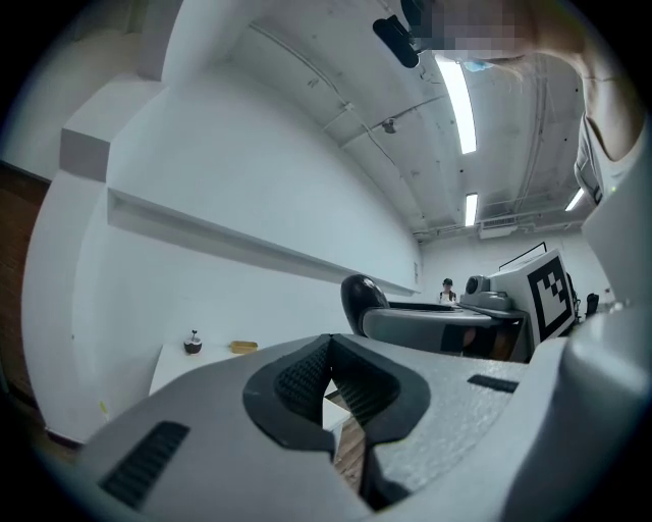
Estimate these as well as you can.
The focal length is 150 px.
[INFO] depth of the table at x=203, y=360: 58 cm
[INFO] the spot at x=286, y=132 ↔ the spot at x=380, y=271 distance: 210 cm
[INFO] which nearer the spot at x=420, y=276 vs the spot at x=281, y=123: the spot at x=281, y=123
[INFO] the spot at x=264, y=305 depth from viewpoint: 108 cm
